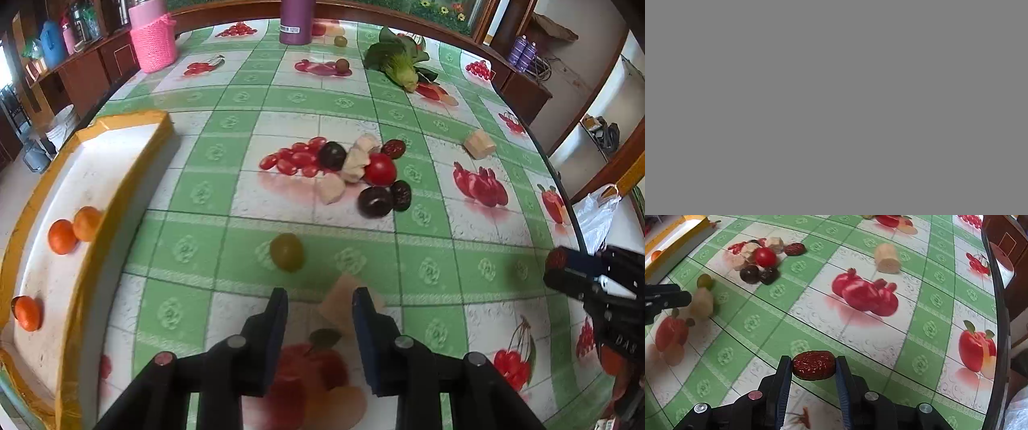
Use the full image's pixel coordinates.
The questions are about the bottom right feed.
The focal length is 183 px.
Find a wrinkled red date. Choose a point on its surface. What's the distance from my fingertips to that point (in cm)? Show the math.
Where the fingertips would meet: pixel (812, 364), depth ≈ 12.9 cm
Wrinkled red date: pixel (814, 362), depth ≈ 11.1 cm
Ahead = object depth − fingertip depth = 11.1 − 12.9 = -1.8 cm
Right of the fingertips ≈ 0.1 cm
Down from the fingertips ≈ -0.6 cm
Distance = √(ahead² + right² + down²) = √((-1.8)² + 0.1² + (-0.6)²) = 1.9 cm
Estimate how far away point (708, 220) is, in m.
0.30
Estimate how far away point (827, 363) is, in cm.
11.1
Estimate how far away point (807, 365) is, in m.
0.11
